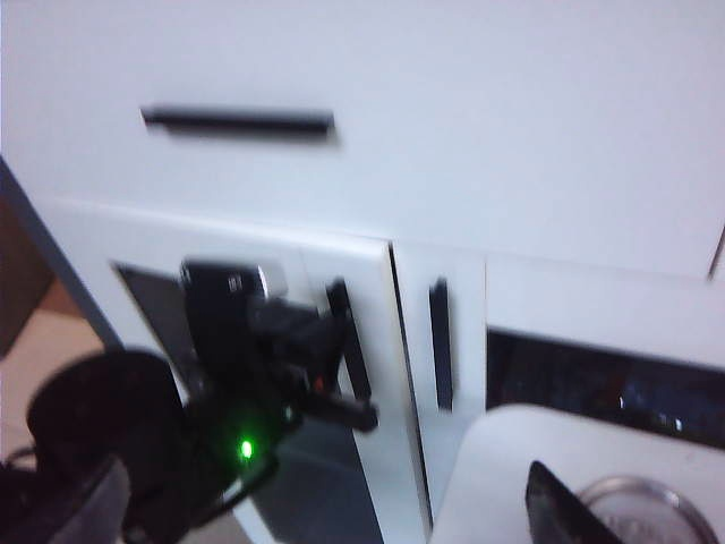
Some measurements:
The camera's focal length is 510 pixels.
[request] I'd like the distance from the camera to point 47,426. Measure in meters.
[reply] Roughly 0.22 m.
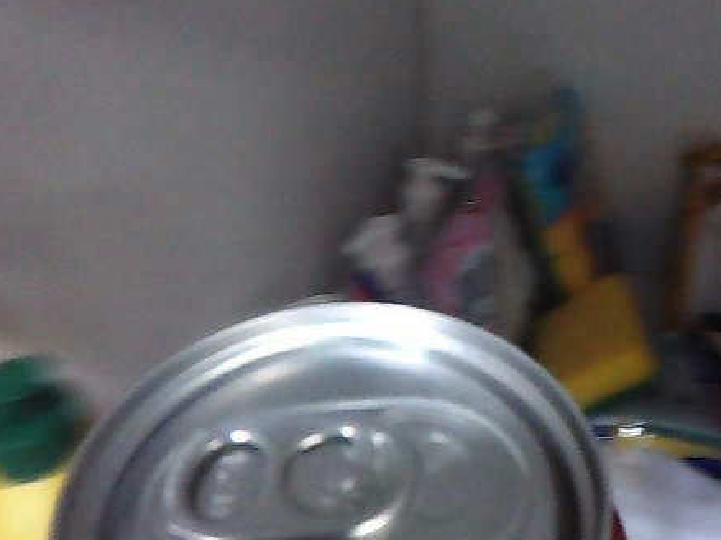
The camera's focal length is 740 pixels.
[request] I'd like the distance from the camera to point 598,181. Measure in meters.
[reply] Roughly 0.57 m.
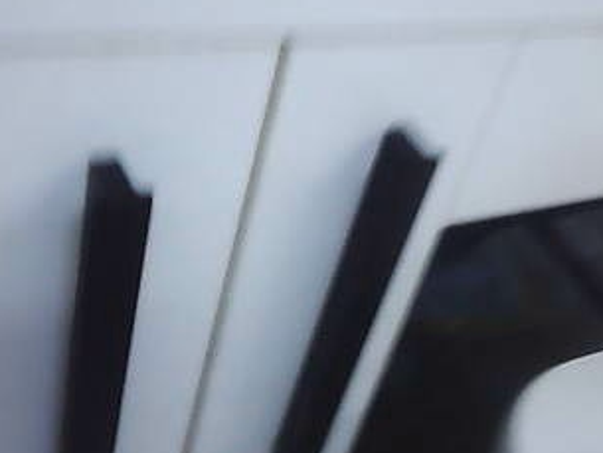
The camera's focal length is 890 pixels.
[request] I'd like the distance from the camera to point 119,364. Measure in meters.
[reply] Roughly 0.22 m.
